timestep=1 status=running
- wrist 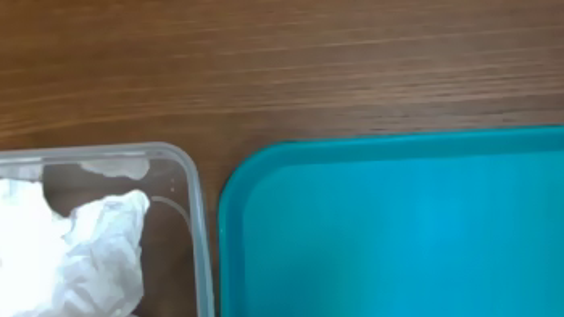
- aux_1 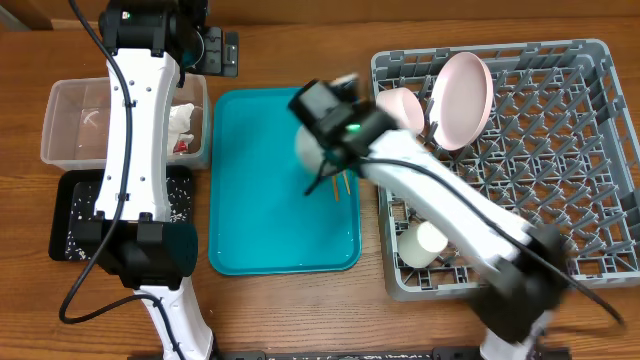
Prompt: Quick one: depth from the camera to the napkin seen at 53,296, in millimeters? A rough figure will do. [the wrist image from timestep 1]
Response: 309 millimetres

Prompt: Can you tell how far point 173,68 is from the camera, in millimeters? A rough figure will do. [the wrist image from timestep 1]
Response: 370 millimetres

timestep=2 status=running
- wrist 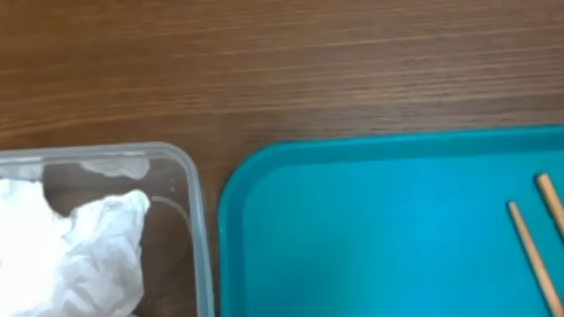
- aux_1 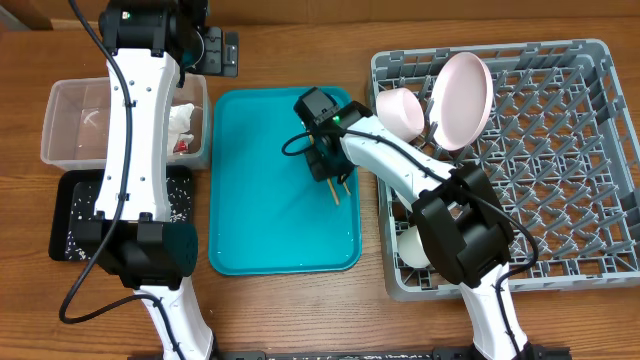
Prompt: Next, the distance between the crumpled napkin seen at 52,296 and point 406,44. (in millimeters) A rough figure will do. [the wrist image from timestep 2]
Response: 285 millimetres

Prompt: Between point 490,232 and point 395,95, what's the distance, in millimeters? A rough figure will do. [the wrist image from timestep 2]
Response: 109 millimetres

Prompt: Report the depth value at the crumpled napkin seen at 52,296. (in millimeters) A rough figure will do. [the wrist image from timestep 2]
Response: 309 millimetres

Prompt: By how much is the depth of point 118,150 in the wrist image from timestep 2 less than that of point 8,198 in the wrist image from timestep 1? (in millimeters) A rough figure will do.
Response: 44 millimetres

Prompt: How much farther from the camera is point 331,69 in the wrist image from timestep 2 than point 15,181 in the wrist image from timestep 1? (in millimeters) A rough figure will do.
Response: 60 millimetres

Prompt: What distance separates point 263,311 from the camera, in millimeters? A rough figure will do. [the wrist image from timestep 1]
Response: 341 millimetres

